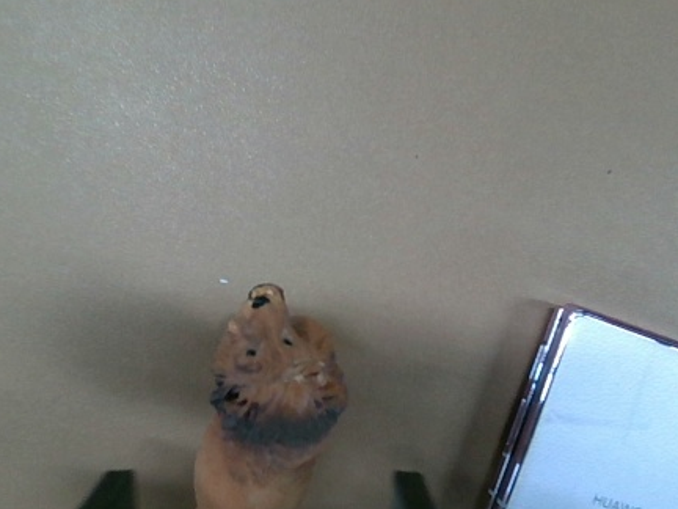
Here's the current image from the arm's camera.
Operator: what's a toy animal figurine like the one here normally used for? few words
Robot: play or decoration
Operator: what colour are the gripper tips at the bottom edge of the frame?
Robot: The gripper tips are black.
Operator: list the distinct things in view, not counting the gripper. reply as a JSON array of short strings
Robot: ["toy animal figure with a mane", "white device with a shiny metallic edge", "plain flat surface"]
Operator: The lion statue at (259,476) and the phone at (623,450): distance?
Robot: Roughly 0.127 m
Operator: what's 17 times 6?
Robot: 17 times 6 is 102.
